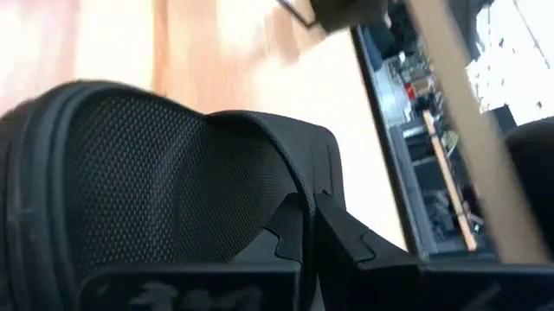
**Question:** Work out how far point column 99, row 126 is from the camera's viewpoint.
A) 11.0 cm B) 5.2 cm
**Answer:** A

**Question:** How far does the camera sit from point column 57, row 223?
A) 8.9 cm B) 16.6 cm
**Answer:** A

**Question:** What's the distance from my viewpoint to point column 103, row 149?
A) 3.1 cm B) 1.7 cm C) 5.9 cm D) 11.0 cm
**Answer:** D

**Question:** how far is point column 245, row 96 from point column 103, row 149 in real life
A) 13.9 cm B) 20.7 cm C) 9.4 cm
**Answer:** A

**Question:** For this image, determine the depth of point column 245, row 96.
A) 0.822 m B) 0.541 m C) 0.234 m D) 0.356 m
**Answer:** C

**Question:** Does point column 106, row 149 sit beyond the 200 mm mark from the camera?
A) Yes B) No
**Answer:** B

